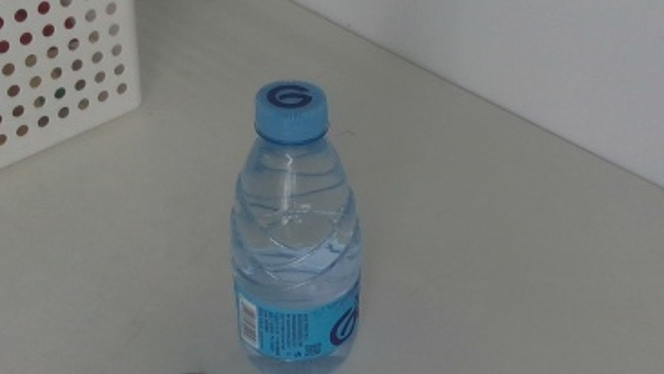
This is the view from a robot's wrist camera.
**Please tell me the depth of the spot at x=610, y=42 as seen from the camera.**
Estimated at 561 millimetres.

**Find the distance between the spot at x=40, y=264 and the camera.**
I'd estimate 506 millimetres.

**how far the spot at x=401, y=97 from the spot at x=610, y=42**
About 180 millimetres.

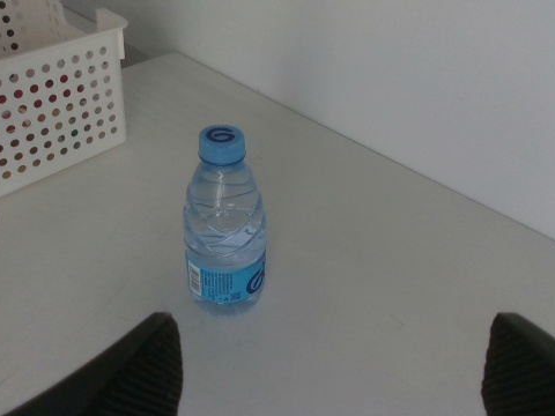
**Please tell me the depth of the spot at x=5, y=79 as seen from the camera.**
Estimated at 469 millimetres.

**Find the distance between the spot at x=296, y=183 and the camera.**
I'd estimate 595 millimetres.

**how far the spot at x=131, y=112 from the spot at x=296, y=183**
About 253 millimetres.

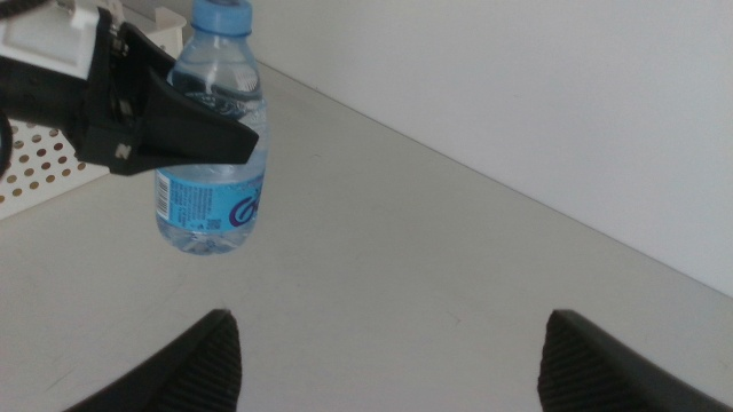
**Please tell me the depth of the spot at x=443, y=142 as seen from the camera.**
Estimated at 639 millimetres.

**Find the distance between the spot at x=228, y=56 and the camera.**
I'd estimate 271 millimetres.

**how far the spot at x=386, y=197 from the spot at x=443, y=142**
About 119 millimetres.

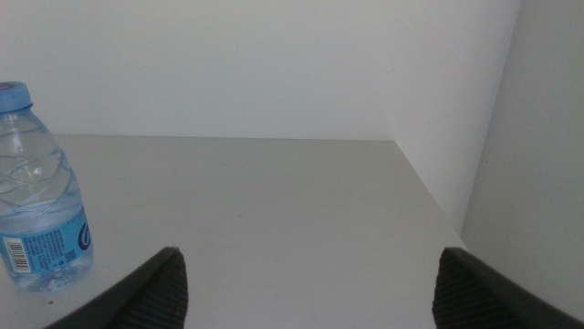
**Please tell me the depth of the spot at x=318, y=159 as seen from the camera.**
Estimated at 608 millimetres.

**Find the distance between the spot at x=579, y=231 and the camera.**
I'd estimate 478 millimetres.

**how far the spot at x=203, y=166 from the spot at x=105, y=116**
About 177 millimetres.

